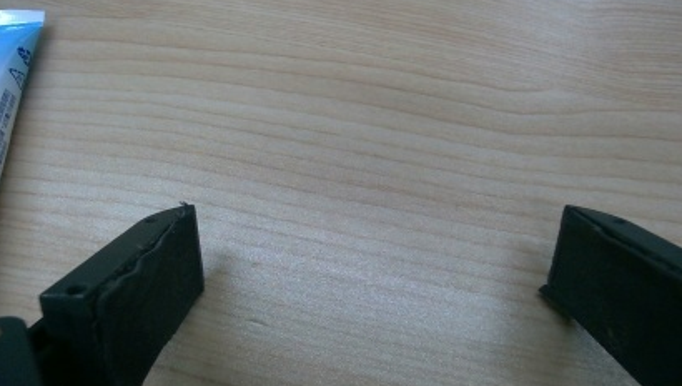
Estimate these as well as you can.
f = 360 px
What distance is the spot at (153, 160) from the camera at?
4.5 in

What's the camera's distance to the spot at (227, 35)?
5.6 in

Out of the spot at (165, 320) and the spot at (466, 232), which one is the farther away?
the spot at (466, 232)

